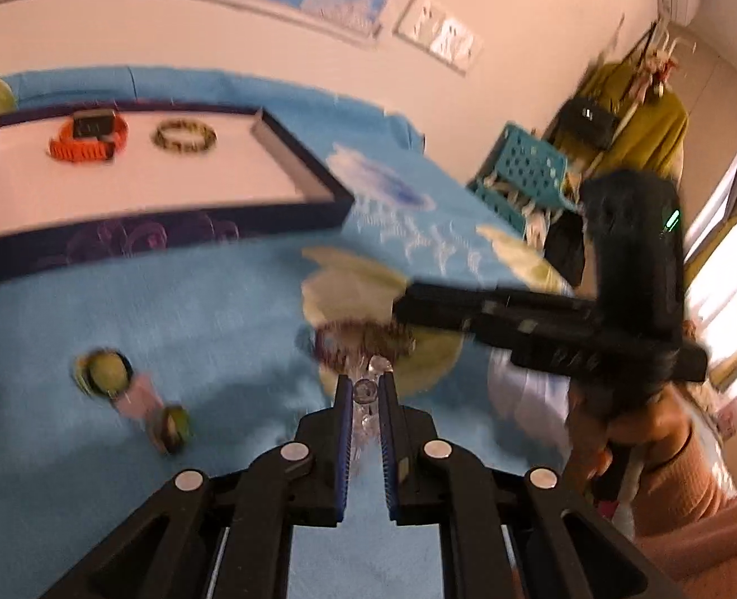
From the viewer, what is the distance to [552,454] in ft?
0.671

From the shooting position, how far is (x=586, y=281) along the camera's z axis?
1.145m

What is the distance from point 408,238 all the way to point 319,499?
277mm

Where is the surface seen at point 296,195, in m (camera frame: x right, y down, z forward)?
(-0.062, -0.090, 0.284)

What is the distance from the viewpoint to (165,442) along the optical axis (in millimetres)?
102

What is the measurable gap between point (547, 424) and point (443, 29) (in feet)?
2.096

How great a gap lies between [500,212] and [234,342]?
0.979 meters

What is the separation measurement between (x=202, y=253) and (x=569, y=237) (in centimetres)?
129.7

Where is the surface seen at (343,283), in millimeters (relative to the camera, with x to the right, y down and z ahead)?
(-17, -11, 230)

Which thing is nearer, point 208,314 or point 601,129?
point 208,314

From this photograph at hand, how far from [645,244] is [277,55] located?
469 millimetres

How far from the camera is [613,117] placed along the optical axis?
874 mm

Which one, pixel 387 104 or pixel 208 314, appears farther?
pixel 387 104

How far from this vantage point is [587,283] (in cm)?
114.2

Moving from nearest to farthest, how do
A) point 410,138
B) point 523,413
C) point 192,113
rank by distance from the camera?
point 523,413
point 192,113
point 410,138

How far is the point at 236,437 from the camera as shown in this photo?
0.421ft

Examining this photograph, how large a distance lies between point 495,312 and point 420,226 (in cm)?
21.9

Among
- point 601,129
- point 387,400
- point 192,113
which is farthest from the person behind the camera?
point 601,129

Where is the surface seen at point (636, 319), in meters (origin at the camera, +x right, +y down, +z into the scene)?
(0.128, 0.010, 0.128)

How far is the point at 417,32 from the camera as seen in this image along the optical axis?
0.456 m

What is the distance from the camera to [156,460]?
10.4 cm

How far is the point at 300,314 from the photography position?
19.5cm

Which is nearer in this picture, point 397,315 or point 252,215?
point 397,315
